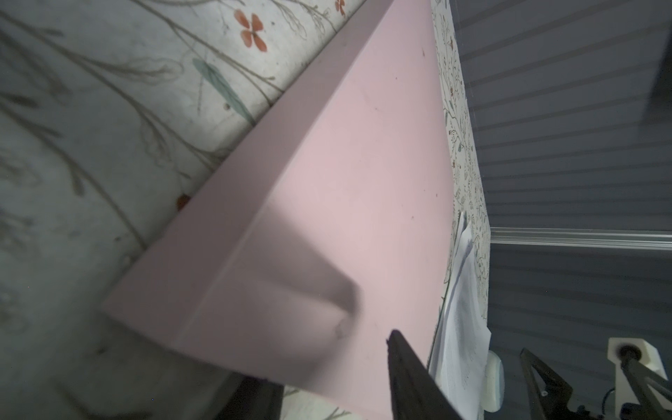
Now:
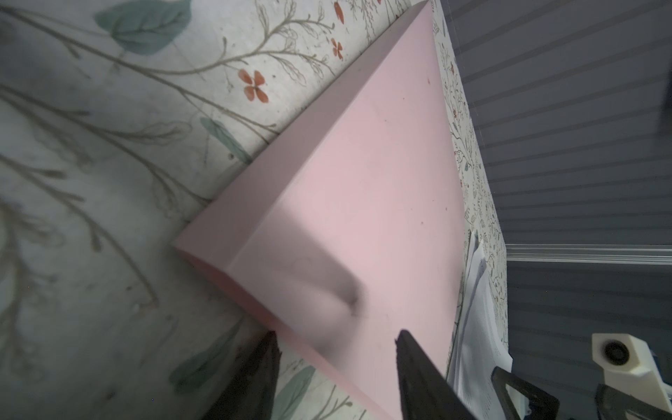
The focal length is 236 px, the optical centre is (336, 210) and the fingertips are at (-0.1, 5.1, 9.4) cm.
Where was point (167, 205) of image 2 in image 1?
[158, 153]
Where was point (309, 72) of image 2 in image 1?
[310, 25]
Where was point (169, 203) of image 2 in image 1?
[160, 151]
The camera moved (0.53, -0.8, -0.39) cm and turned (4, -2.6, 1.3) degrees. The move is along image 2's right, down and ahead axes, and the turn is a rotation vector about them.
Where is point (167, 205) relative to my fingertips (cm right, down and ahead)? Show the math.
Match in image 1: (158, 153)
Lens distortion: small, but non-square pixels can throw off triangulation
Depth ≈ 7.5 cm
Right of the camera = (x - centre x) × depth / focal length = (167 - 336) × 7.5 / 236 = -5.4 cm
Down from the camera = (y - centre y) × depth / focal length = (205 - 210) × 7.5 / 236 = -0.2 cm
Offset = (right, down, depth) - fingertips = (-5.4, -0.2, 7.5) - (-0.1, 5.1, 9.4) = (-5.3, -5.3, -1.9) cm
Between the fingers? no
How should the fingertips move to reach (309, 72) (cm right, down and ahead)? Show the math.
Match in image 1: (310, 25)
Lens distortion: small
Without the rotation = (310, 25) rotated by (-4, 2.6, -1.3) degrees = (318, 51)
Disparity in y = 51 - 72 = -21 px
Pixels from centre = 51 - 210 = -159 px
Depth = (focal length × move down - pixels from centre × move ahead) / disparity = (236 × (-0.8) - (-159) × (-0.39)) / (-21) = (-188.8 - 62.01) / (-21) = -250.81 / (-21) = 11.9 cm
Right of the camera ≈ -1.4 cm
Down from the camera ≈ -6.4 cm
Offset = (right, down, depth) - fingertips = (-1.4, -6.4, 11.9) - (-0.1, 5.1, 9.4) = (-1.3, -11.5, 2.5) cm
Between the fingers? no
